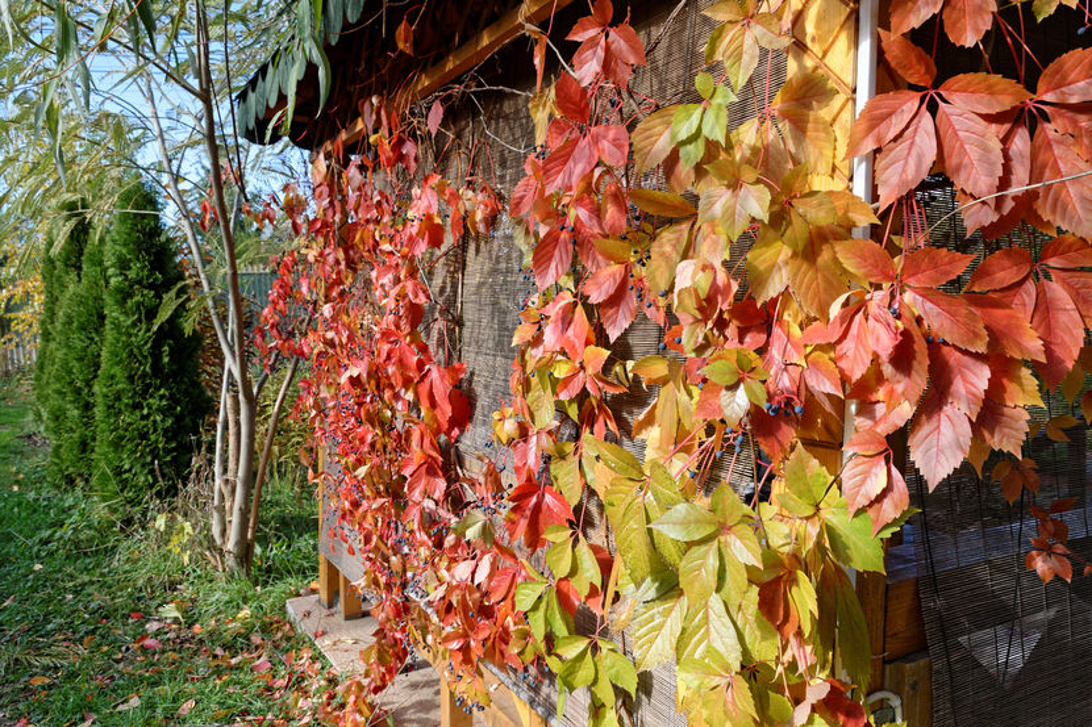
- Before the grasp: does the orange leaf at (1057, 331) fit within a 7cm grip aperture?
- Yes
